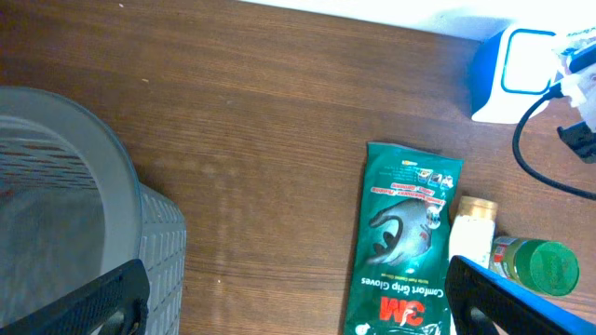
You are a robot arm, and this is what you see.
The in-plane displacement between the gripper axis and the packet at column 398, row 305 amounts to 13 centimetres right and 27 centimetres down.
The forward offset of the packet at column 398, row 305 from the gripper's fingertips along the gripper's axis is 21 centimetres.
